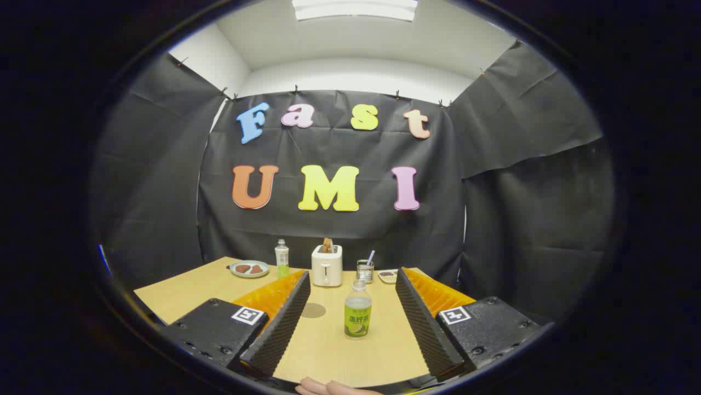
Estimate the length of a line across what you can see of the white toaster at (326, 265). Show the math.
Real size: about 12.2 cm
Opposite edges: (311, 265), (342, 265)
Size in the image = 342 - 311 = 31 px
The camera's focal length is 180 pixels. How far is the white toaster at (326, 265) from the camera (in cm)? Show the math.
Depth = focal length * real size / size in the image = 180 * 12.2 / 31 = 70.8 cm
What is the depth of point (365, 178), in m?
1.048
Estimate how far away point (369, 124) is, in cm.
111.9
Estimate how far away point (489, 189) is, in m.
0.783
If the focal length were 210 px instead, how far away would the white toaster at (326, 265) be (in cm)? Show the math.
Depth = focal length * real size / size in the image = 210 * 12.2 / 31 = 82.6 cm
